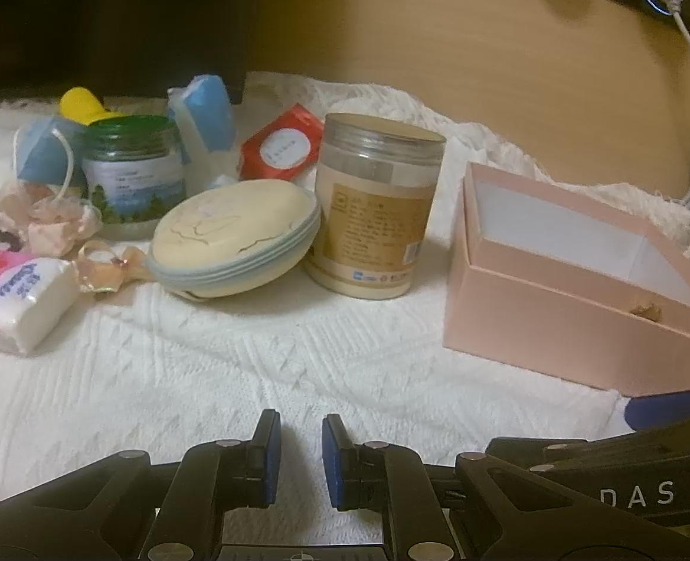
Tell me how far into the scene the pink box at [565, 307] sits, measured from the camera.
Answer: 221 millimeters
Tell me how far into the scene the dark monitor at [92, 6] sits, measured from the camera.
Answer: 412 millimeters
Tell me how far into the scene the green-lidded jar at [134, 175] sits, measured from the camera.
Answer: 268 millimeters
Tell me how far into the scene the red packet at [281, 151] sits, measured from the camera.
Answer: 442 millimeters
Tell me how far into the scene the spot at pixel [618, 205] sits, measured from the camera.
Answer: 443 millimeters
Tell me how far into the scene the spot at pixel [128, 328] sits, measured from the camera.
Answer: 190 millimeters
